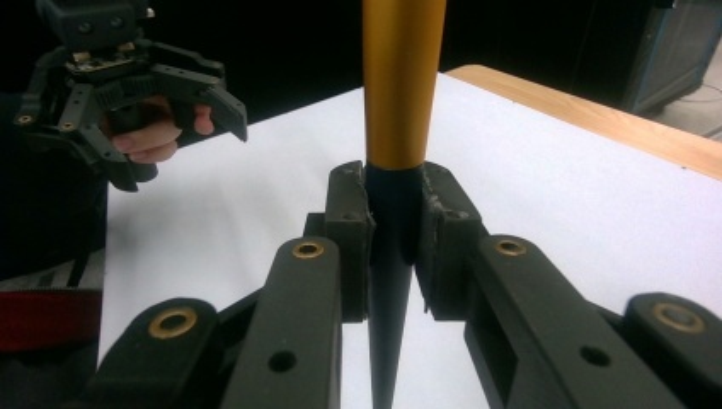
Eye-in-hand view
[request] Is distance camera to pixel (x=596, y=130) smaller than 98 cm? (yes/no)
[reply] yes
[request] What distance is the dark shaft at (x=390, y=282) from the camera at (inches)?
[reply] 3.9 in
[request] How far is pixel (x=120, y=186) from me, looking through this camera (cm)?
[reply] 20.5 cm
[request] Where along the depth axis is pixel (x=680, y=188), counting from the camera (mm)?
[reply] 312 mm
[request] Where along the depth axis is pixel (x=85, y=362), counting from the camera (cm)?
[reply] 29.4 cm
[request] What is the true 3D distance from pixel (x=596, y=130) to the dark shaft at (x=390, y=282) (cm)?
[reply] 44.9 cm
